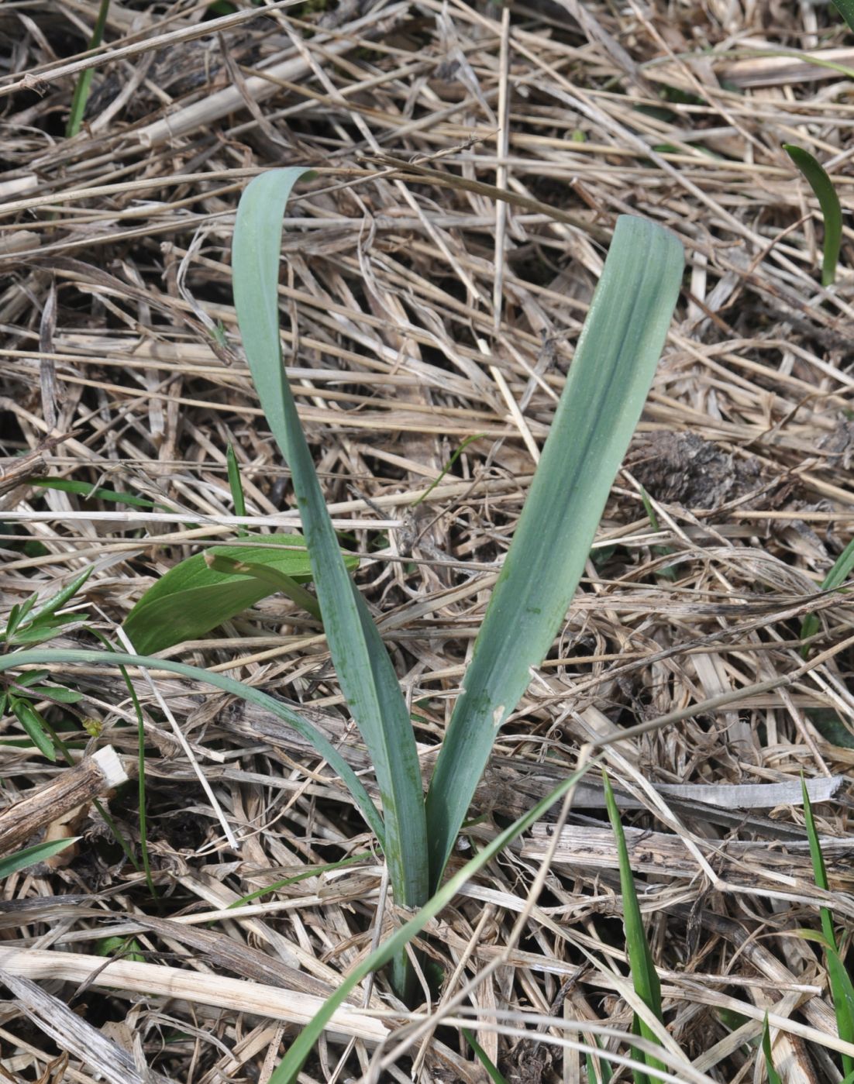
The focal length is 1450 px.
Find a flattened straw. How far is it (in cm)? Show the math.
Pixel: (184, 743)
Endpoints: (118, 625), (237, 851)
Span in pixels = sqrt((237 - 118)^2 + (851 - 625)^2) = 255 px
Actual span ≈ 5.3 cm
Distance from the camera = focal length * actual span / span in pixels = 1450 * 5.3 / 255 = 30.1 cm
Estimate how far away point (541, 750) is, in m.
0.307
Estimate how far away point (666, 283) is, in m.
0.241
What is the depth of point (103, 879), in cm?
30.1
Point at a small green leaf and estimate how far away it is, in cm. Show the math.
Pixel: (214, 591)
Endpoints: (127, 632), (348, 554)
Span in pixels = sqrt((348 - 127)^2 + (632 - 554)^2) = 234 px
Actual span ≈ 5.0 cm
Distance from the camera = focal length * actual span / span in pixels = 1450 * 5.0 / 234 = 31.0 cm
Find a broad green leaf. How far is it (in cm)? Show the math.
Pixel: (323, 545)
Endpoints: (252, 181), (401, 981)
Span in pixels = sqrt((401 - 252)^2 + (981 - 181)^2) = 814 px
Actual span ≈ 14.1 cm
Distance from the camera = focal length * actual span / span in pixels = 1450 * 14.1 / 814 = 25.1 cm
